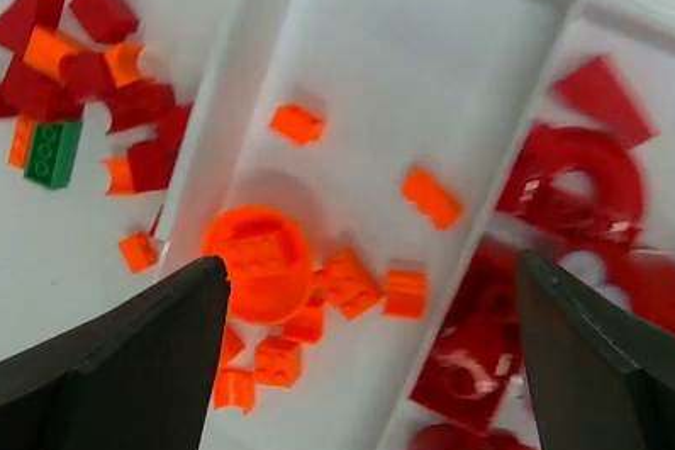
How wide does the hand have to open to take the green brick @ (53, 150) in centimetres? 2.0
